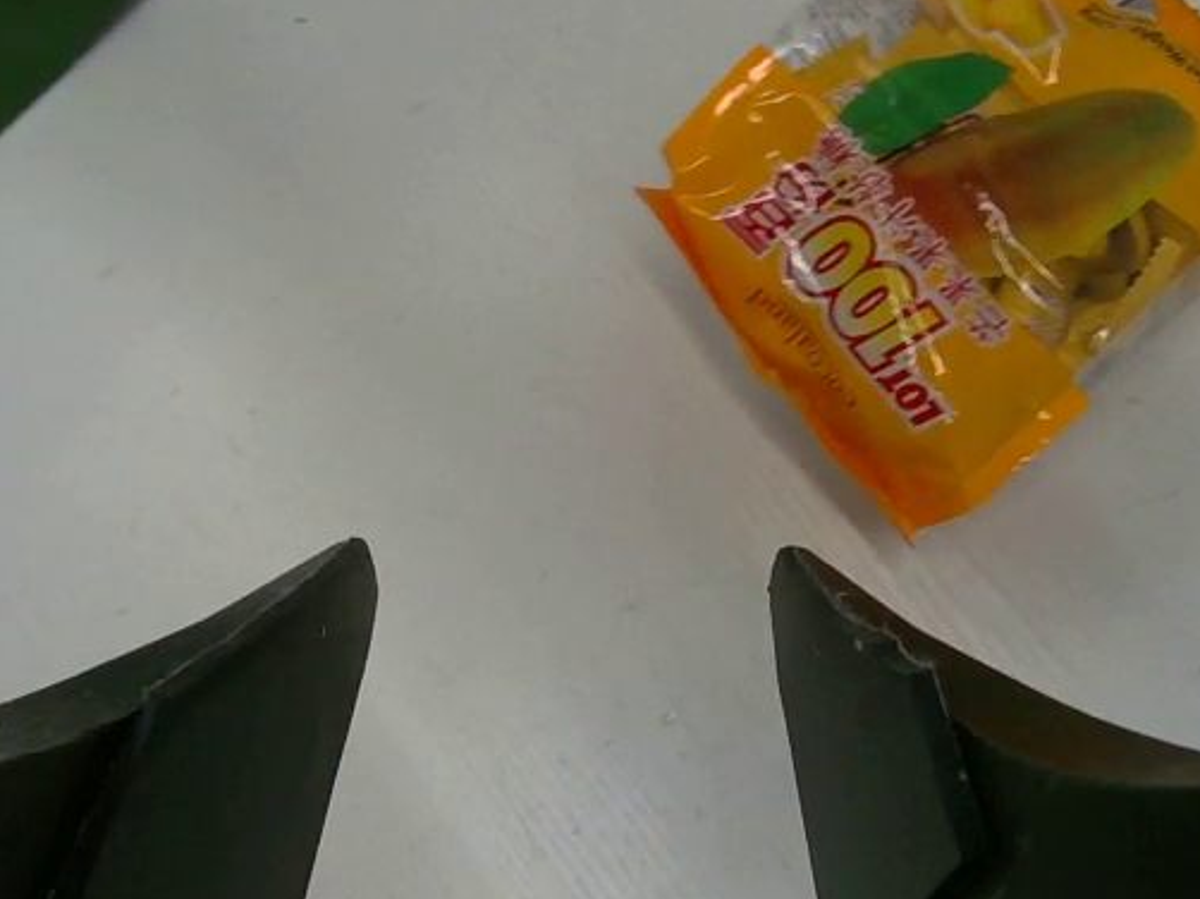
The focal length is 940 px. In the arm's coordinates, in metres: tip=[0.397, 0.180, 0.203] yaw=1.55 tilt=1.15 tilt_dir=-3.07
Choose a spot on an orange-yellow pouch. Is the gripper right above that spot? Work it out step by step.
Orange-yellow pouch: at (995, 144)
Where the gripper would land: (698, 642)
Gap right in the image: about 0.090 m
Gap up in the image: about 0.123 m
Image right, in the arm's axes = (cos(yaw), sin(yaw)) = (cos(1.55), sin(1.55)) = (0.021, 1.000)
Image up, in the arm's axes = (-sin(yaw), cos(yaw)) = (-1.000, 0.021)
Move = gap right * image right + gap up * image up = 0.090 * (0.021, 1.000) + 0.123 * (-1.000, 0.021) = (-0.121, 0.093) m
New position = tip + move = (0.397, 0.180) + (-0.121, 0.093) = (0.276, 0.273) m
Length of the move = sqrt((-0.121)^2 + 0.093^2) = 0.153 m
Lined up (within 0.02 m)? 0.153 >= 0.02, so no
